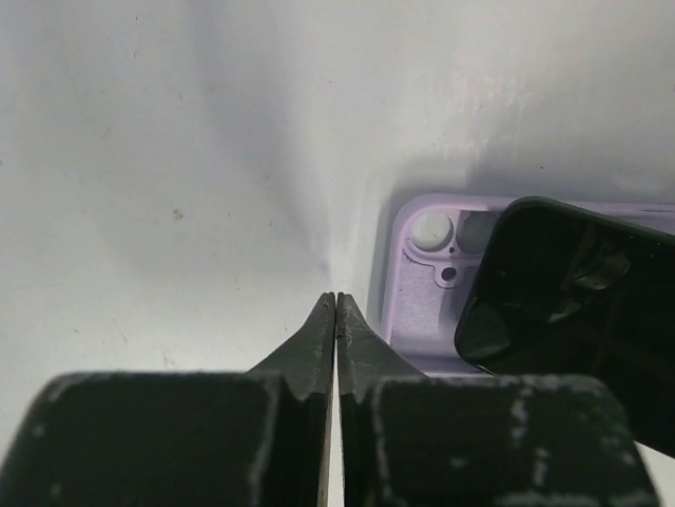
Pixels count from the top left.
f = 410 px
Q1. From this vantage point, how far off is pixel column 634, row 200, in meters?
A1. 0.156 meters.

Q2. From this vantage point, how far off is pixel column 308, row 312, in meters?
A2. 0.174 meters.

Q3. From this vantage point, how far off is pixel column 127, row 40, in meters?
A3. 0.129 meters.

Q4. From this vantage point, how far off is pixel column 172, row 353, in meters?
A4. 0.181 meters.

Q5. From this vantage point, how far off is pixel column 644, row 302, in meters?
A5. 0.137 meters.

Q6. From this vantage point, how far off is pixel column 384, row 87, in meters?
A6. 0.137 meters.

